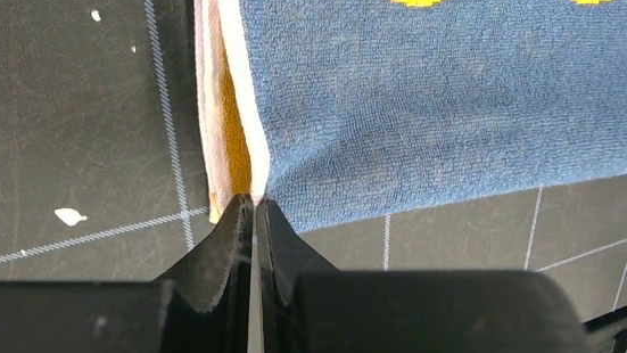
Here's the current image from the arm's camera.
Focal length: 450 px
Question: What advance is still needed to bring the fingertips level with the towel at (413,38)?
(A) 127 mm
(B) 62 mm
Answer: (B)

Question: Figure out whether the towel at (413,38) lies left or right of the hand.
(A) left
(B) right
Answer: (B)

